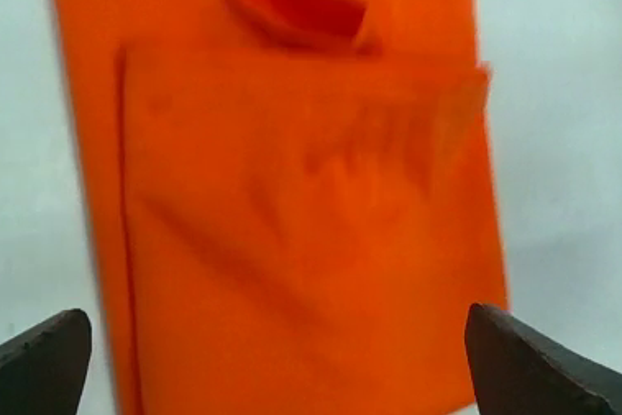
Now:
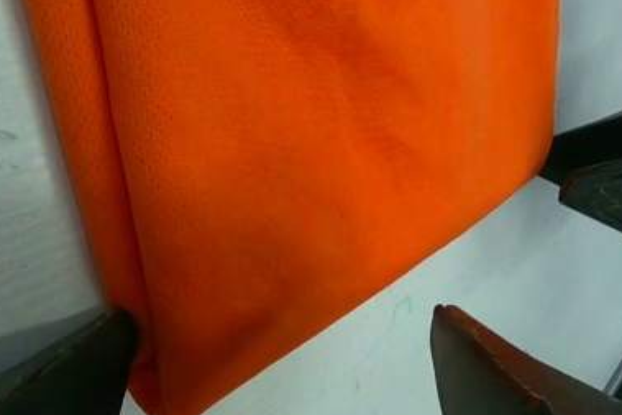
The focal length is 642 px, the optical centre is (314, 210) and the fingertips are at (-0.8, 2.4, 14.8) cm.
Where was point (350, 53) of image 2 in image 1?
[292, 312]
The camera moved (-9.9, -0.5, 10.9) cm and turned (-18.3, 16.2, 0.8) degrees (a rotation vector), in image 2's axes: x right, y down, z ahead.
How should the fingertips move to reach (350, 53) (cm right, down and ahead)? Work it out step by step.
Same point in image 1: (292, 312)
Lens distortion: small
Without the rotation = (292, 312) rotated by (18.3, -16.2, -0.8) degrees = (102, 105)
Shift in x = 102 - 350 = -248 px
Pixels from centre = 102 - 314 = -212 px
Depth = (focal length * move right - pixels from centre * move ahead) / shift = (642 * (-9.9) - (-212) * 10.9) / (-248) = (-6355.8 - (-2310.8)) / (-248) = -4045 / (-248) = 16.3 cm
Right of the camera = (x - centre x) * depth / focal length = (350 - 314) * 16.3 / 642 = 0.9 cm
Down from the camera = (y - centre y) * depth / focal length = (53 - 210) * 16.3 / 642 = -4.0 cm
From the fingertips = (right, down, depth) - fingertips = (0.9, -4.0, 16.3) - (-0.8, 2.4, 14.8) = (1.7, -6.4, 1.5) cm
If I closed now, would that point be between the fingertips? no
